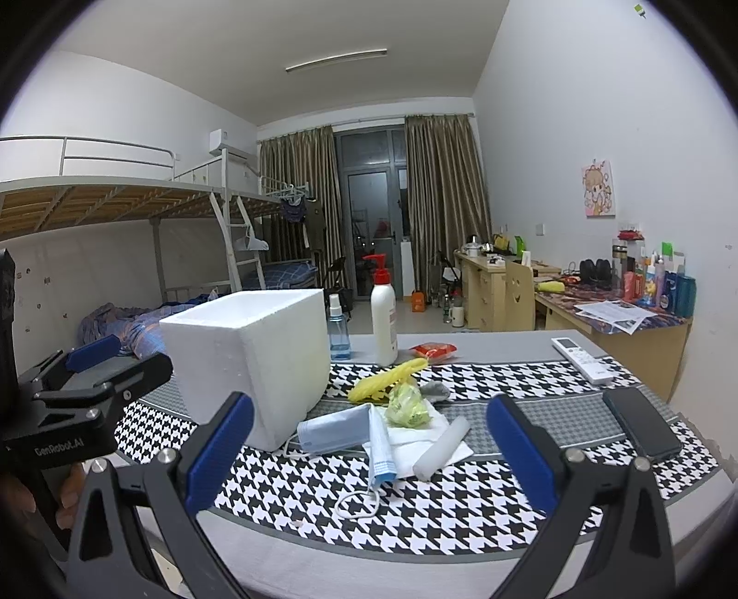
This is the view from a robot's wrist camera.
Compute the depth of point (306, 182) in camera coordinates. Report lengths in cm. No need to be exact. 380 cm.
If I'm looking through this camera, how far away is point (305, 369)? Report lengths in cm. No need to be exact. 36 cm.
Camera distance of point (387, 475)? Report lengths in cm. No need to be exact. 22 cm.
I want to know how far point (186, 340) is from point (387, 475). Report lengths in cm. No need to be exact. 27 cm.
For my depth test, please say which of point (129, 271) and point (145, 354) is the farther object. Point (129, 271).
Estimate how far from the lens point (397, 553) is. Report lengths in cm. No need to be exact. 17 cm.
If I drew a straight line from point (305, 369) to point (306, 182), how long would it be? Report lengths in cm. No need to be exact. 407 cm.
How far is it from point (129, 271) over to point (397, 553)? Report lengths in cm. No need to be exact. 277 cm.
